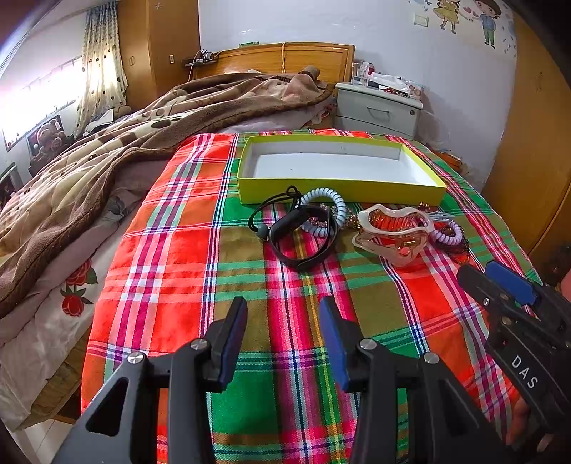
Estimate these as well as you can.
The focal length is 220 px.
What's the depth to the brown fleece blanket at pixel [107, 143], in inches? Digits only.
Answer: 23.3
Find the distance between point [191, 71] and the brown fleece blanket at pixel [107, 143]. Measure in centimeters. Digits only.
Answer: 140.7
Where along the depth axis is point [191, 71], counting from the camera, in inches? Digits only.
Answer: 54.3
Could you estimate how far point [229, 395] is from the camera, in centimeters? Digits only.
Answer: 11.3
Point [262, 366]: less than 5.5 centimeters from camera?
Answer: no
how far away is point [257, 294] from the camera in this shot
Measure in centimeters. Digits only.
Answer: 17.0
